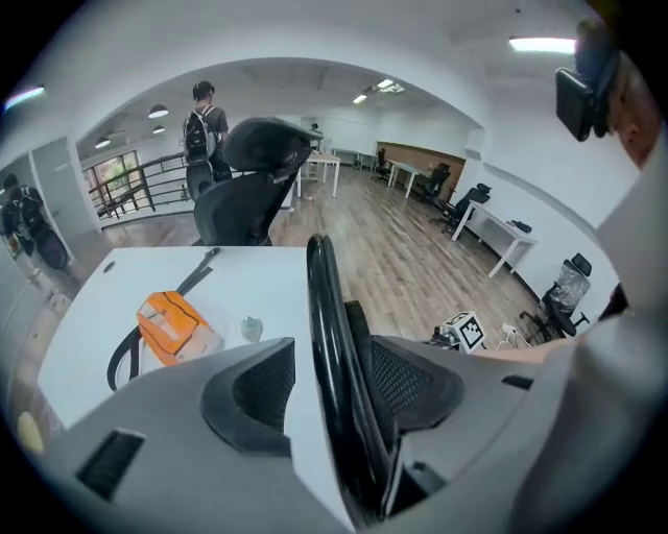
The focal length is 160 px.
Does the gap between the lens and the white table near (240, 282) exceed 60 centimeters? No.
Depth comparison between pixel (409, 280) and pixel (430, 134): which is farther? Pixel (430, 134).
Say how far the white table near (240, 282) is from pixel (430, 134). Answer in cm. Roughly 549.2 centimeters.
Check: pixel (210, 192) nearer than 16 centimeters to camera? No.
